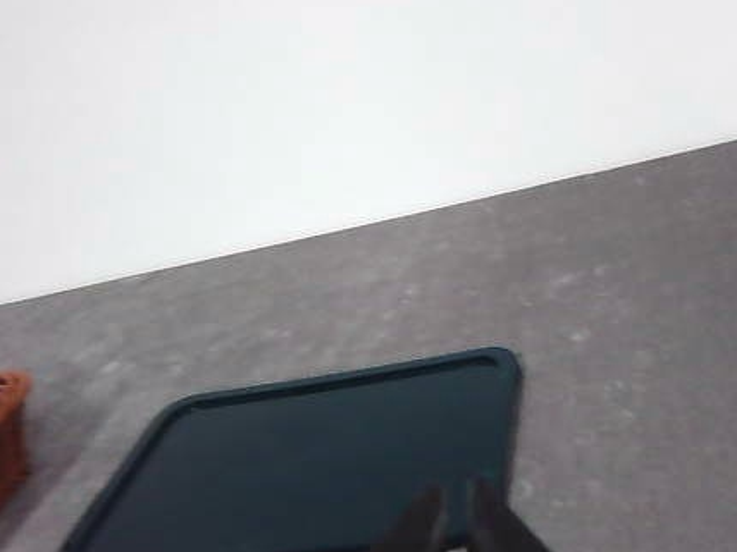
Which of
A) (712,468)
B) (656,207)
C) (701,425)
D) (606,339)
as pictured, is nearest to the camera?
(712,468)

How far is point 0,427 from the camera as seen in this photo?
542 mm

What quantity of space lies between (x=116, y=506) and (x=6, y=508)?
10.3cm

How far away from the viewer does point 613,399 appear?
1.393 feet

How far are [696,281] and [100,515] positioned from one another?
409mm

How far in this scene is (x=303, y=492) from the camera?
446 mm

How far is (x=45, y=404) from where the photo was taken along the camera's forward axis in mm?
675

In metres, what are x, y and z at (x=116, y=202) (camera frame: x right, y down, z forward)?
(-0.261, -0.076, 0.853)

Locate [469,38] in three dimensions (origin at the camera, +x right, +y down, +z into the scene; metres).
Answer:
(0.089, -0.209, 0.693)

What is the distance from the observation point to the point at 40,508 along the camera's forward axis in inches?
21.17

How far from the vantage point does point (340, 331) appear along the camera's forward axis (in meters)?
0.61

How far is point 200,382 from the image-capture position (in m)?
0.62

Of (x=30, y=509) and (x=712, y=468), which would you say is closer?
(x=712, y=468)

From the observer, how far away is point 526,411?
1.455 ft

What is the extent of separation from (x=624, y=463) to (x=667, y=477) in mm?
24

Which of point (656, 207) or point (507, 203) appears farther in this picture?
point (507, 203)

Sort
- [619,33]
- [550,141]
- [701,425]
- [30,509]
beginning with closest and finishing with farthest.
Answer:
[701,425] < [30,509] < [619,33] < [550,141]

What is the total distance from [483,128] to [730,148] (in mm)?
222

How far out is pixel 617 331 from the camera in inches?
18.96

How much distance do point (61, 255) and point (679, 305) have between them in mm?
680

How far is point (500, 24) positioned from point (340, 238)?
254mm

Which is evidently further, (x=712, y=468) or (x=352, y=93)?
(x=352, y=93)

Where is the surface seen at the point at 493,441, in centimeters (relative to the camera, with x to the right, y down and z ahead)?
(6.9, 9.2, 42.3)
